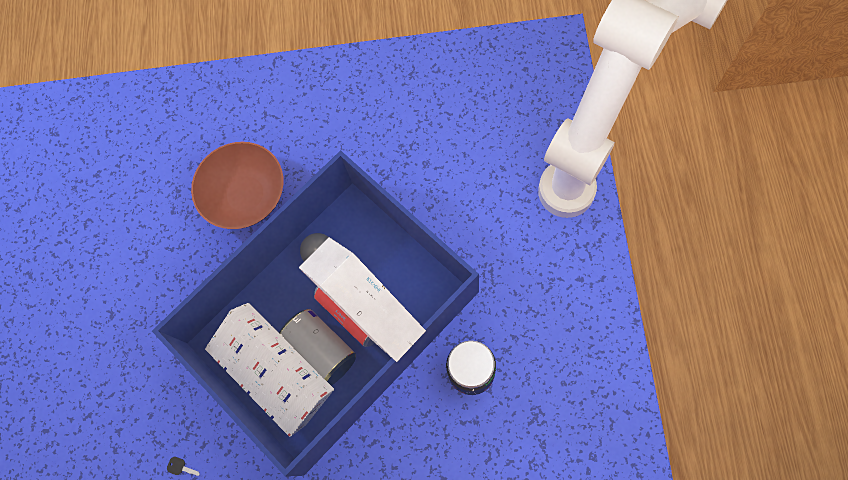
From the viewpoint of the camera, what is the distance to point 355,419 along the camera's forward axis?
1138mm

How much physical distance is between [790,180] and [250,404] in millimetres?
1649

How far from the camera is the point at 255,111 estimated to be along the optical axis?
133.1 centimetres

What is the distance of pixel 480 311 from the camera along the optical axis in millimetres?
1192

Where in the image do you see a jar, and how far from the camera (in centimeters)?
(471, 367), 107.2 centimeters

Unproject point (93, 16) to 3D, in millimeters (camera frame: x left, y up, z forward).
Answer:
(1088, 735, 2397)

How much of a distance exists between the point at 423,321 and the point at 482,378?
0.17 metres

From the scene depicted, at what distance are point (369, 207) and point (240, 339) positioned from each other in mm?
316

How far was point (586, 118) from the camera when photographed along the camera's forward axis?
39.57 inches

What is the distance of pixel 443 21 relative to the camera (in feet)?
7.54

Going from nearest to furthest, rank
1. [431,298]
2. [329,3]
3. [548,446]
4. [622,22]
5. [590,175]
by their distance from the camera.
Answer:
[622,22]
[590,175]
[548,446]
[431,298]
[329,3]

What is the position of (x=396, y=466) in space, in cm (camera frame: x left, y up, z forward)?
(4.3, -35.1, 112.9)

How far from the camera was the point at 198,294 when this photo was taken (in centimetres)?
111.5

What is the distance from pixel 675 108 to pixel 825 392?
0.88 metres

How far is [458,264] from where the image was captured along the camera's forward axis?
1111mm

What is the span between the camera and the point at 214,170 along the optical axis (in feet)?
4.19

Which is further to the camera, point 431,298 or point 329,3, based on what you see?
point 329,3

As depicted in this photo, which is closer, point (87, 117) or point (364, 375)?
point (364, 375)
